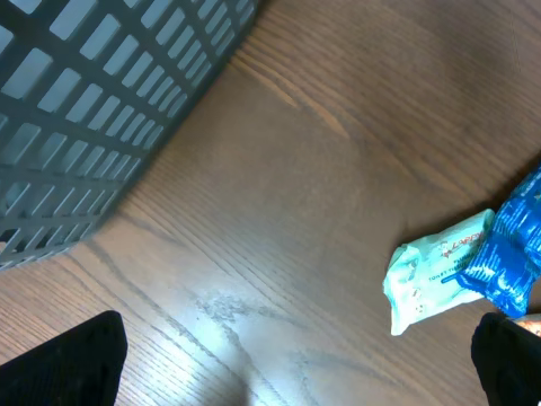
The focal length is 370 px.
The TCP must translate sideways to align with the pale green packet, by 4 inches right.
